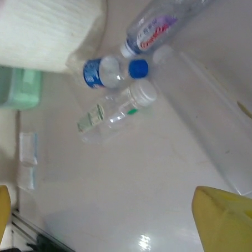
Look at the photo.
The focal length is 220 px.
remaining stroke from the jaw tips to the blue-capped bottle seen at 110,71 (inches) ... 11.6
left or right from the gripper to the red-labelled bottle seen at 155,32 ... right
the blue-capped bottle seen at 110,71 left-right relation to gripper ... right
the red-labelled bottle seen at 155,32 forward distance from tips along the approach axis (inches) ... 10.1
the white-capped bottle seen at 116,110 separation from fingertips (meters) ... 0.260
